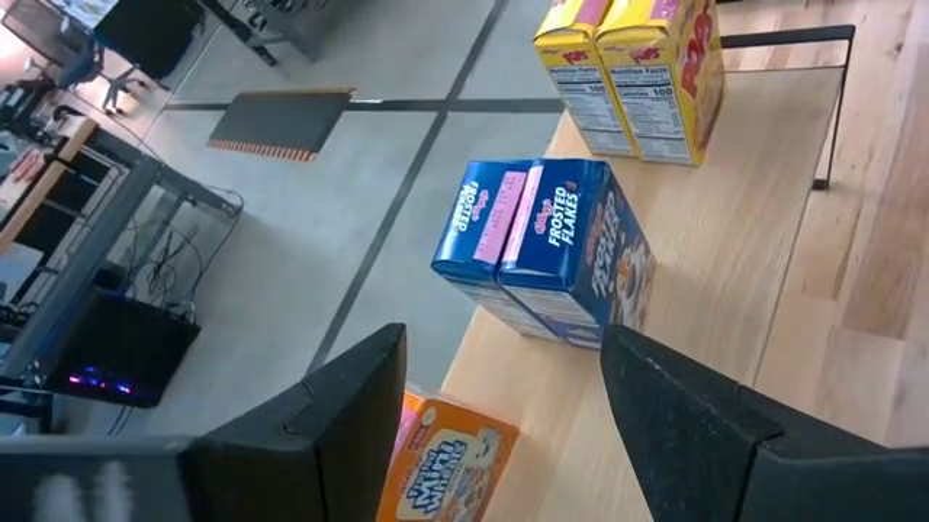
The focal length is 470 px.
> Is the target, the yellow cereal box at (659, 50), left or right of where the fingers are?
Right.
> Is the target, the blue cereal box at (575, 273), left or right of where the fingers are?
Right.
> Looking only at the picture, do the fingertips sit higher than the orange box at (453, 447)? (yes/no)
Yes.
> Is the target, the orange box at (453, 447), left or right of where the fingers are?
Left.
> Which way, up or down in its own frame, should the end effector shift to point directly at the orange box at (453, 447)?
Down.
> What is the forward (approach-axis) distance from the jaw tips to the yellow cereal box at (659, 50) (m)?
0.183 meters.
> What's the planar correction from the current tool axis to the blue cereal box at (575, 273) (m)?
Right 0.039 meters, down 0.022 meters.
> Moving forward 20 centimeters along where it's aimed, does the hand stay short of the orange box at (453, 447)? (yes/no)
No.
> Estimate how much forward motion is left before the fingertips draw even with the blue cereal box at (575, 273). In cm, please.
10.5 centimeters.
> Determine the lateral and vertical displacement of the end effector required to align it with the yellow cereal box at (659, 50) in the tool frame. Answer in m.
Right 0.094 meters, up 0.079 meters.
